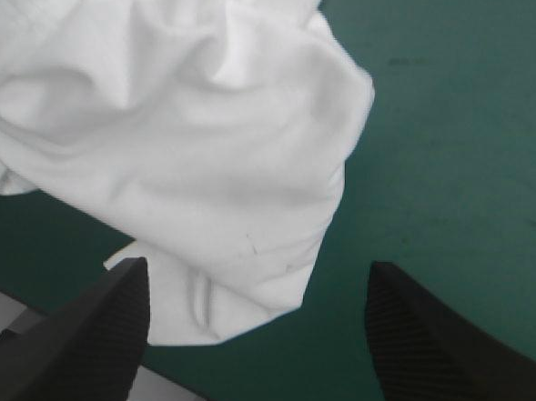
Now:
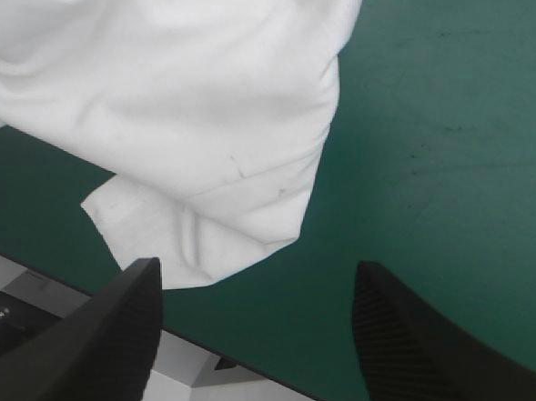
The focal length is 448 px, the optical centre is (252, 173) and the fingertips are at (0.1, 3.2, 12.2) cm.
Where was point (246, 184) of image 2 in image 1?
[258, 258]
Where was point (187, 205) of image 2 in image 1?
[201, 271]
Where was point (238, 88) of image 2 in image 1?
[258, 179]
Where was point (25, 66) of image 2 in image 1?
[70, 148]
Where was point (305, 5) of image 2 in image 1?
[320, 119]
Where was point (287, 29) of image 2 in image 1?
[303, 137]
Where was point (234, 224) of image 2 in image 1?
[244, 292]
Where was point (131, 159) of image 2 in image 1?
[156, 231]
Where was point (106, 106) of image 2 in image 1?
[138, 185]
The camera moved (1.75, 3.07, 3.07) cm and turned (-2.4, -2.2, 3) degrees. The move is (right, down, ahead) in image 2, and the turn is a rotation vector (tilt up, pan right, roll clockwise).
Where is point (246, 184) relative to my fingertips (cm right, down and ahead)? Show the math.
Match in image 1: (258, 258)
Lens distortion: small
With the camera's turn undone = (258, 258) rotated by (2.4, 2.2, -3) degrees = (279, 238)
Disparity in y = 238 - 184 = 54 px
Pixels from centre = 238 - 173 = 65 px
Depth = (focal length × move down - pixels from centre × move ahead) / disparity = (448 × 3.07 - 65 × 3.07) / 54 = (1375.36 - 199.55) / 54 = 1175.81 / 54 = 21.8 cm
Right of the camera = (x - centre x) × depth / focal length = (246 - 252) × 21.8 / 448 = -0.3 cm
Down from the camera = (y - centre y) × depth / focal length = (184 - 173) × 21.8 / 448 = 0.5 cm
From the fingertips = (right, down, depth) - fingertips = (-0.3, 0.5, 21.8) - (0.1, 3.2, 12.2) = (-0.4, -2.7, 9.6) cm
Between the fingers? no
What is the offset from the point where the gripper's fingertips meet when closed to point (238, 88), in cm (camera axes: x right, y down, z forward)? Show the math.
Match in image 1: (258, 179)
Lens distortion: small
With the camera's turn undone = (258, 179) rotated by (2.4, 2.2, -3) degrees = (275, 159)
Disparity in y = 159 - 88 = 71 px
Pixels from centre = 159 - 173 = -14 px
Depth = (focal length × move down - pixels from centre × move ahead) / disparity = (448 × 3.07 - (-14) × 3.07) / 71 = (1375.36 - (-42.98)) / 71 = 1418.34 / 71 = 20.0 cm
Right of the camera = (x - centre x) × depth / focal length = (238 - 252) × 20.0 / 448 = -0.6 cm
Down from the camera = (y - centre y) × depth / focal length = (88 - 173) × 20.0 / 448 = -3.8 cm
From the fingertips = (right, down, depth) - fingertips = (-0.6, -3.8, 20.0) - (0.1, 3.2, 12.2) = (-0.7, -7.0, 7.8) cm
Between the fingers? no
